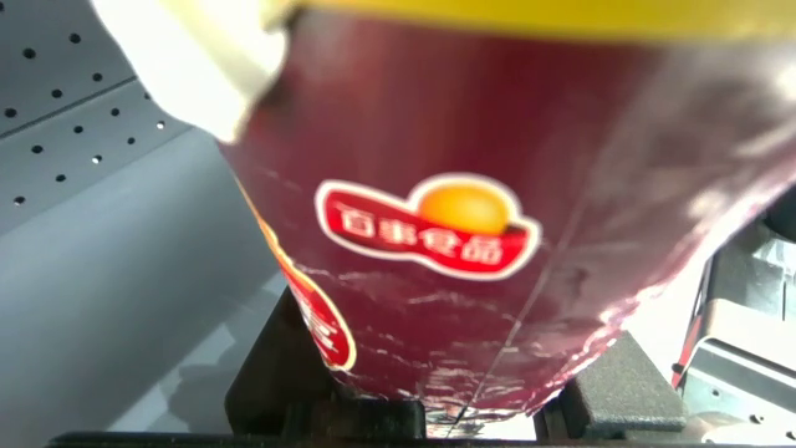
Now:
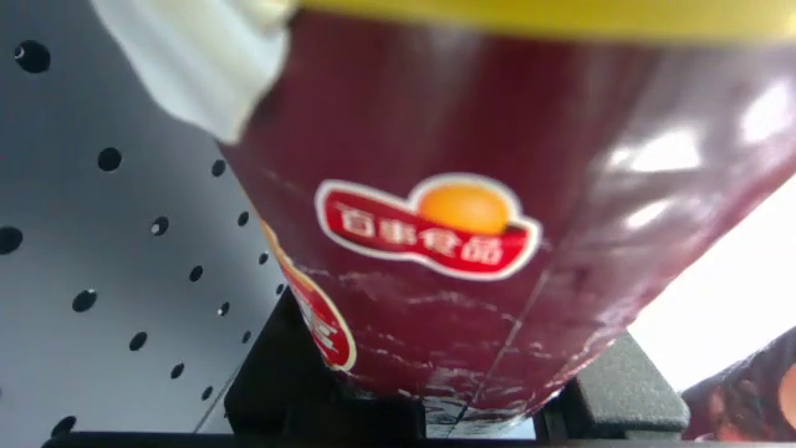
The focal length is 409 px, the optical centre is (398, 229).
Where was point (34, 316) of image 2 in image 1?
out of view
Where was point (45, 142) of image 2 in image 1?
out of view
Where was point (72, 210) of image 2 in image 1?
out of view
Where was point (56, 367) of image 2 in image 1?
out of view
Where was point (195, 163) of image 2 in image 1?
out of view
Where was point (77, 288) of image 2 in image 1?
out of view
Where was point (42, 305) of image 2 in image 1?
out of view
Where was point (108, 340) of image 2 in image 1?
out of view
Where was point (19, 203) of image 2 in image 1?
out of view
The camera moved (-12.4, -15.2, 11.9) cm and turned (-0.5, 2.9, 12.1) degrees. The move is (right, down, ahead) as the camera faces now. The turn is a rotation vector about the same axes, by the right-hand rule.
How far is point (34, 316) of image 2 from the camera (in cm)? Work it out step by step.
Match in image 1: out of view, so can't triangulate
Depth by eye: about 8.5 cm
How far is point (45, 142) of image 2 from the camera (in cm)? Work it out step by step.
Match in image 1: out of view, so can't triangulate
Depth by eye: about 8.3 cm
